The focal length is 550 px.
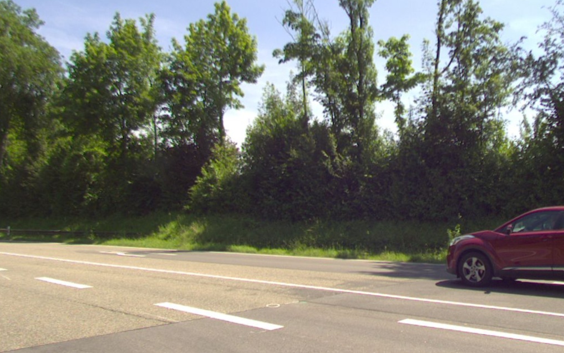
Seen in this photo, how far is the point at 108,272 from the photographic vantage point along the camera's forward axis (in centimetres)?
1509

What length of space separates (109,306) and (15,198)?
165 feet

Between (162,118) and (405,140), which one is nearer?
(405,140)

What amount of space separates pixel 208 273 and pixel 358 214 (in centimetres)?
1207

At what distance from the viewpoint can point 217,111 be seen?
3722 cm

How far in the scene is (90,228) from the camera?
38215mm

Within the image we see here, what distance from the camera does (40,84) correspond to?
5303cm

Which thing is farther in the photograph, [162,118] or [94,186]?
[94,186]

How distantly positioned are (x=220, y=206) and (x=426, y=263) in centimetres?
1780

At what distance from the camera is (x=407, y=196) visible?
22.7 metres

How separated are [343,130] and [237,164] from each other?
6.90 metres

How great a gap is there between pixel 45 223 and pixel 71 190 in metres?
4.65

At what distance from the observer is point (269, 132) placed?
2974 centimetres

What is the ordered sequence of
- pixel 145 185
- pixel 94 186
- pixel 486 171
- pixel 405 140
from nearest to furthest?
pixel 486 171 → pixel 405 140 → pixel 145 185 → pixel 94 186

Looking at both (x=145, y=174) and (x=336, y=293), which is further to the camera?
(x=145, y=174)

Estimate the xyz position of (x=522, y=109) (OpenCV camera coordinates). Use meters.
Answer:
(9.15, -2.51, 20.28)

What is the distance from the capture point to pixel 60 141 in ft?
162

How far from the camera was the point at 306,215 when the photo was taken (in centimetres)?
2714

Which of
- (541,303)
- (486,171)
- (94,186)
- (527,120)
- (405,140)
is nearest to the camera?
(541,303)

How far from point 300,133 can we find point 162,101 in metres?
10.5

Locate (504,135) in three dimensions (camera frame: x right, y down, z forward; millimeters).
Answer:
(8799, -1616, 21123)

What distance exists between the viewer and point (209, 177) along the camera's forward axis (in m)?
34.2

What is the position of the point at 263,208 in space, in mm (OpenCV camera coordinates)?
(-925, 1768, 30942)
